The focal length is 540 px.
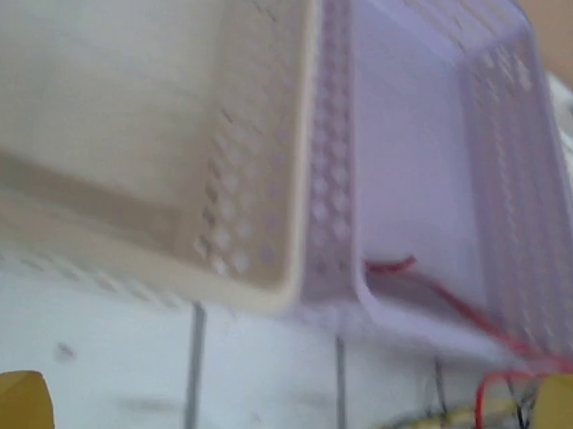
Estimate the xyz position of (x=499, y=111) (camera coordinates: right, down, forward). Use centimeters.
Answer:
(20.0, -9.7, 50.3)

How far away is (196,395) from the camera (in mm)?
255

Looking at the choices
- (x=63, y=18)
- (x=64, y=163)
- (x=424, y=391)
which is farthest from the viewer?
(x=424, y=391)

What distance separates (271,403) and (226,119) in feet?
0.512

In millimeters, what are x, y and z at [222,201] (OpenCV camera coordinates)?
(-31, -6, 264)

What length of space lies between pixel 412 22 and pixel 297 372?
14.05 inches

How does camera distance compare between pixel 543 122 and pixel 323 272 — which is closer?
pixel 323 272

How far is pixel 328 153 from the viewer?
0.878 ft

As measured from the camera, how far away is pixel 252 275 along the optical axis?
221mm

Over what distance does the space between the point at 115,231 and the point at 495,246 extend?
1.108 ft

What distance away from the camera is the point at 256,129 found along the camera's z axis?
0.269 m

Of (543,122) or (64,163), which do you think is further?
(543,122)

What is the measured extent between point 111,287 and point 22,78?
103 mm

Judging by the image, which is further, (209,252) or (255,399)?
(255,399)

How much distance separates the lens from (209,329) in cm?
27.0

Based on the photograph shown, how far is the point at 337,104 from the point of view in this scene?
0.899 ft

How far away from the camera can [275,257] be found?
0.704 feet

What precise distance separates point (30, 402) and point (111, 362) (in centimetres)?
15.2

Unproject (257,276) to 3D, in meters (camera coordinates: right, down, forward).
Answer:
(-0.011, 0.025, 0.217)

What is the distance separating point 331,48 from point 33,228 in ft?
0.642

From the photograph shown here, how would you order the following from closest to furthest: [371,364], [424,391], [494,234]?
[371,364], [424,391], [494,234]

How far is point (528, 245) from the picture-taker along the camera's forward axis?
446 millimetres

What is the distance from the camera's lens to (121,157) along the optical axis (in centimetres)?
26.3
